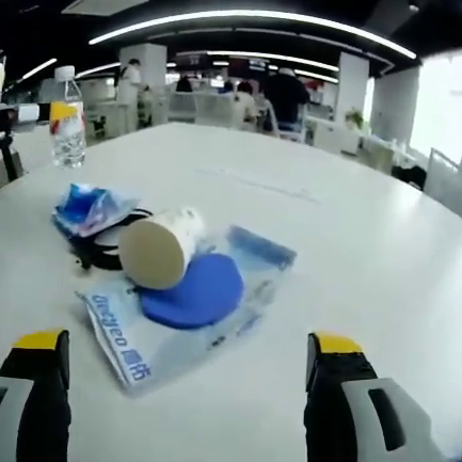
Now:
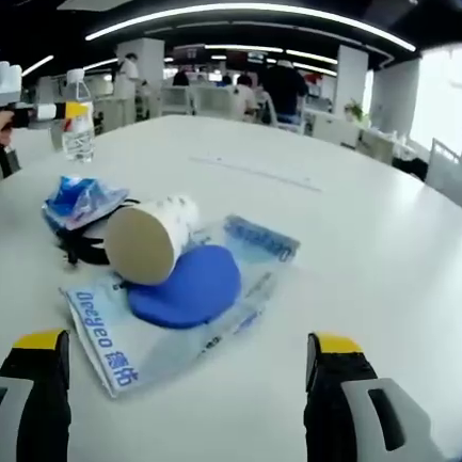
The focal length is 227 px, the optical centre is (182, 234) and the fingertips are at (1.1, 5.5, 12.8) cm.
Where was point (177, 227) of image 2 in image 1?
[187, 238]
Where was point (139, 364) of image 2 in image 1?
[151, 361]
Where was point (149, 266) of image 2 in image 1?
[162, 273]
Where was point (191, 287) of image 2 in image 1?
[198, 292]
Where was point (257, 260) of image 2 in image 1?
[258, 269]
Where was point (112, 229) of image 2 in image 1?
[127, 239]
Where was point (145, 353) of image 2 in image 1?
[157, 351]
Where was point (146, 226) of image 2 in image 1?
[160, 237]
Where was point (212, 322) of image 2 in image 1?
[217, 324]
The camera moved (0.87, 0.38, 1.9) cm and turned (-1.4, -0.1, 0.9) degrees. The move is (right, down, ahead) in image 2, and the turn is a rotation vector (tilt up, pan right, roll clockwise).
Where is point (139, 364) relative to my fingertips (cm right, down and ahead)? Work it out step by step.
In image 1: (151, 361)
Lens distortion: too large to triangulate
Depth by eye ≈ 14.2 cm
Right of the camera ≈ -3.1 cm
Down from the camera ≈ 9.3 cm
Offset = (right, down, depth) - fingertips = (-3.1, 9.3, 14.2) - (1.1, 5.5, 12.8) = (-4.2, 3.8, 1.4) cm
Would closing now pinch that exact spot? no
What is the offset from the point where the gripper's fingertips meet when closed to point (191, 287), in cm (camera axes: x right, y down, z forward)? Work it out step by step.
In image 1: (198, 292)
Lens distortion: small
Corrected for the turn = (198, 292) rotated by (1.4, 0.1, -0.9) degrees = (199, 286)
Parallax in x = 199 - 191 = 8 px, too small to triangulate
Depth by eye ≈ 19.2 cm
Right of the camera = (x - centre x) · depth / focal length = (191 - 182) · 19.2 / 227 = 0.8 cm
Down from the camera = (y - centre y) · depth / focal length = (287 - 234) · 19.2 / 227 = 4.5 cm
Offset = (right, down, depth) - fingertips = (0.8, 4.5, 19.2) - (1.1, 5.5, 12.8) = (-0.3, -1.0, 6.4) cm
Would closing now pinch that exact spot? no
